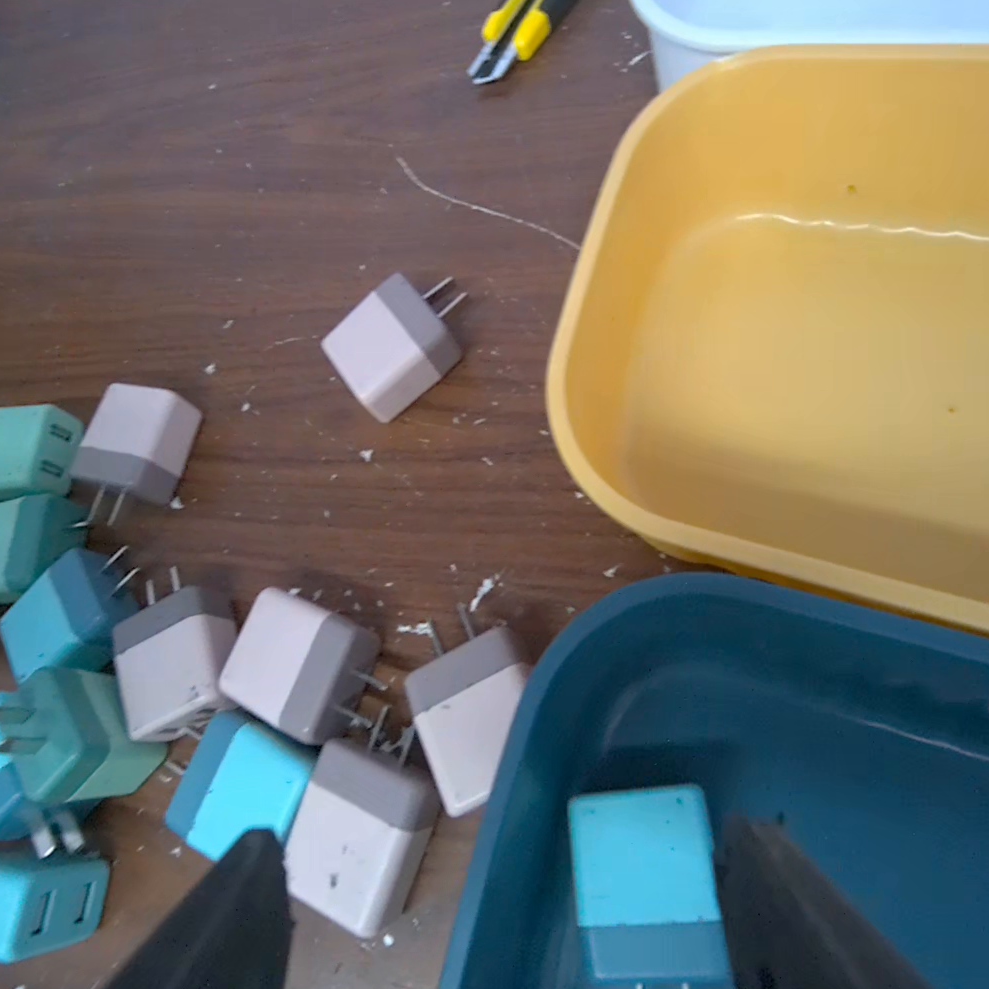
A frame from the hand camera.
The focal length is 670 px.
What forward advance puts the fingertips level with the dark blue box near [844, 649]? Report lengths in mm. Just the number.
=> 82
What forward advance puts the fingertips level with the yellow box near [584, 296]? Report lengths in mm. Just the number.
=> 166
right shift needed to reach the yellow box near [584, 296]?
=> yes
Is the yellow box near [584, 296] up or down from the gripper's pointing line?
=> up
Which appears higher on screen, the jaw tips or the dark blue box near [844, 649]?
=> the dark blue box near [844, 649]
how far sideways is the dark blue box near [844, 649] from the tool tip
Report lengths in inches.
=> 4 to the right
